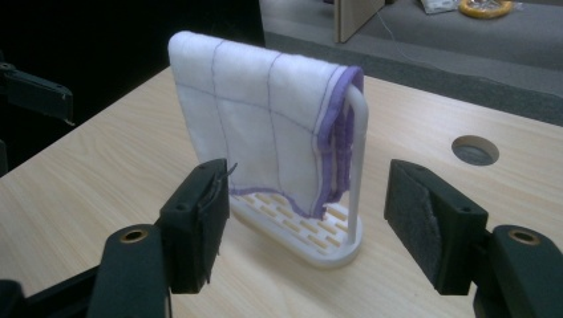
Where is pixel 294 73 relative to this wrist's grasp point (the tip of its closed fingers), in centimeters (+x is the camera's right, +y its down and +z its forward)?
(-0.2, -5.2, 4.0)

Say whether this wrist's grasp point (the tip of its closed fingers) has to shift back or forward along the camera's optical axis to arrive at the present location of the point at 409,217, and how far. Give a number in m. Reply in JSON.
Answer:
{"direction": "back", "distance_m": 0.028}

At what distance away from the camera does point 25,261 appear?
331 millimetres

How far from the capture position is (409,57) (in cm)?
151.5

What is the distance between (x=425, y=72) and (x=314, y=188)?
1477 mm

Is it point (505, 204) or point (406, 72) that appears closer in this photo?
point (505, 204)

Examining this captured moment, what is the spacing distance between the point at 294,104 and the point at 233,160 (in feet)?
0.298

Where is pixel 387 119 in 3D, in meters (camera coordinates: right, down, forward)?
(0.145, -0.053, 0.393)

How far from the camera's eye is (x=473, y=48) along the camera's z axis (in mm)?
1491

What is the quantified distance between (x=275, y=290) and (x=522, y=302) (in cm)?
24.6

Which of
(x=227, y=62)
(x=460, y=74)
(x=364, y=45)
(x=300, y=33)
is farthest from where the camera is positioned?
(x=300, y=33)

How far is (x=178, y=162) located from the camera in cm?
40.0

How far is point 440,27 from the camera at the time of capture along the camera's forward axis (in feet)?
5.463

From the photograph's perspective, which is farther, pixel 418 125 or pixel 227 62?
pixel 418 125

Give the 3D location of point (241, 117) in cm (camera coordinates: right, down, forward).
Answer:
(-2.6, -2.8, 19.2)

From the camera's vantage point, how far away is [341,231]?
0.939ft

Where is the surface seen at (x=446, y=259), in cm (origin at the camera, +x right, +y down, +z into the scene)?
(4.0, 2.4, 6.9)

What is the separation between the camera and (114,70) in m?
1.167

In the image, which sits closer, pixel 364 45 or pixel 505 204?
pixel 505 204

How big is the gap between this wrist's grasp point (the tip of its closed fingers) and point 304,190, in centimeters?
9.5

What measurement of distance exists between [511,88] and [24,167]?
5.479 feet

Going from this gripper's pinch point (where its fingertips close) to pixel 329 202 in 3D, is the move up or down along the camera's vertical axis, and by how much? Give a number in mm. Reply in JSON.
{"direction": "down", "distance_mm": 25}

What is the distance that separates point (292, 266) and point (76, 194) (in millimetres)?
314

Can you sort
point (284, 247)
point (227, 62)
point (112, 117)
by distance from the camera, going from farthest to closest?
point (112, 117)
point (284, 247)
point (227, 62)

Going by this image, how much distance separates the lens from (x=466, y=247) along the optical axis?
0.068 m

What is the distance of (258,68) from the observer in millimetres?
165

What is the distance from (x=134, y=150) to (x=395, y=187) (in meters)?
0.424
